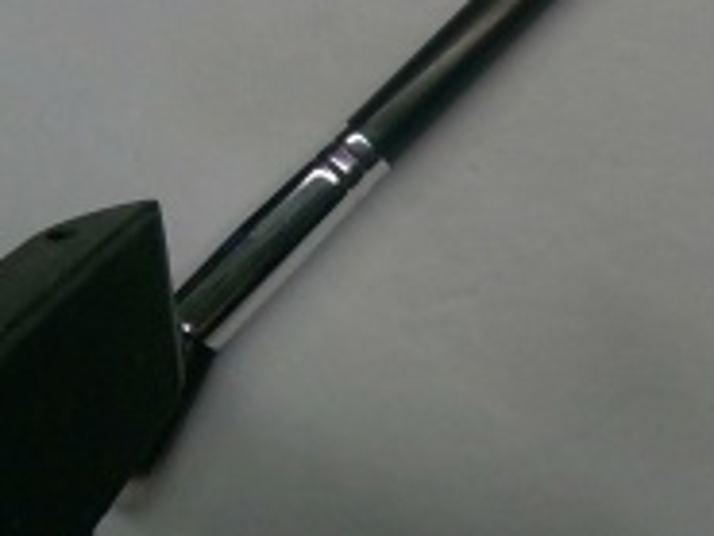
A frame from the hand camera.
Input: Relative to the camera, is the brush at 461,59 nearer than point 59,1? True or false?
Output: true
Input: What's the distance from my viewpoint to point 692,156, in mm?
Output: I'd say 149 millimeters.
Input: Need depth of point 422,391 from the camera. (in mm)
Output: Its depth is about 155 millimeters.
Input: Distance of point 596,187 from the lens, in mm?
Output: It's roughly 153 millimeters from the lens.
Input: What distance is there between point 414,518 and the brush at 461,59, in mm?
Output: Approximately 83 millimeters.
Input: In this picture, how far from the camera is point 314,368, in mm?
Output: I'd estimate 160 millimeters.
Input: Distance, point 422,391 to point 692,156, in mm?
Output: Best guess: 67 millimeters.
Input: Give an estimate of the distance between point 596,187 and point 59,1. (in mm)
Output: That's roughly 118 millimeters.
